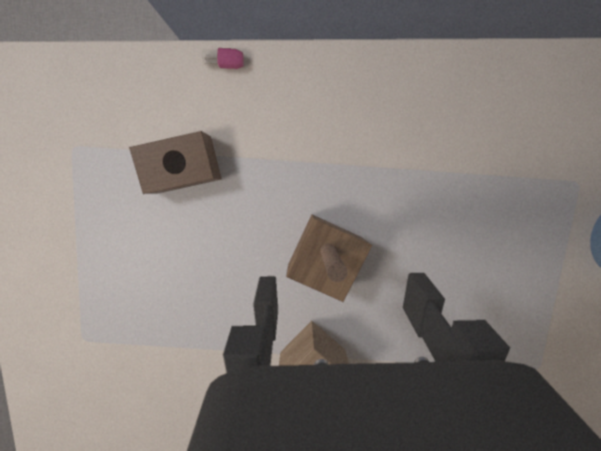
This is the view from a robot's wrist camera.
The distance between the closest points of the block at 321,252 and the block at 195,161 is 9.9 cm.
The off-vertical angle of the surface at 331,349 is 0 deg.
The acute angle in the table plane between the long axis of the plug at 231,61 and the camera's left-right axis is 3 deg.
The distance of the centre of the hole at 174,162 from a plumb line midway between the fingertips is 16.5 cm.
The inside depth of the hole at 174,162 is 1.9 cm.
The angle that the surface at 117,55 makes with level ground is 0 deg.
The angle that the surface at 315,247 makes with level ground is 1 deg.
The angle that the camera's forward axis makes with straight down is 8 deg.
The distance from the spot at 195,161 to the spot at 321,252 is 14.3 cm.
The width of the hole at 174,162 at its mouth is 2.2 cm.
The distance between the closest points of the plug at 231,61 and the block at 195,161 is 6.4 cm.
